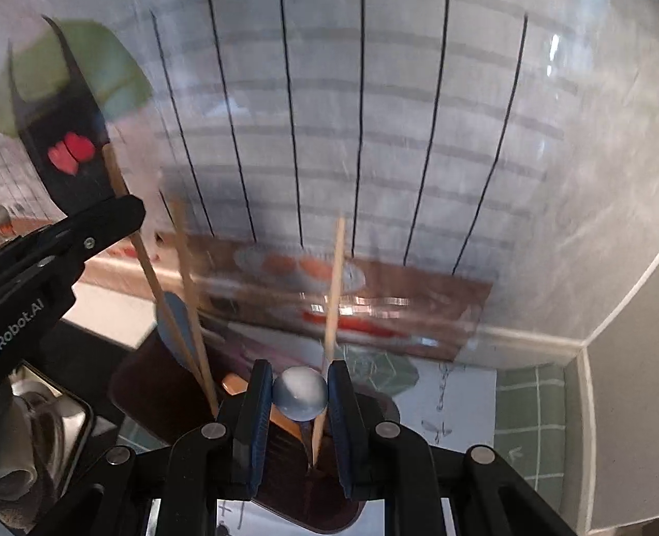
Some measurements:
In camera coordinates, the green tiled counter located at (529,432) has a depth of 23.7 cm.
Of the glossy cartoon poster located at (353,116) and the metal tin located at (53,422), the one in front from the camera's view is the glossy cartoon poster.
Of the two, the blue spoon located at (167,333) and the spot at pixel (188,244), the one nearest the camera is the blue spoon located at (167,333).
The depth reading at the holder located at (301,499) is 15.1 cm.
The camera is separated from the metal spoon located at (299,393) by 10.2 cm.
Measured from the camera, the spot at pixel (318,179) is 20.2 cm away.
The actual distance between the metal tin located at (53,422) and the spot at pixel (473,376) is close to 47.7 cm.
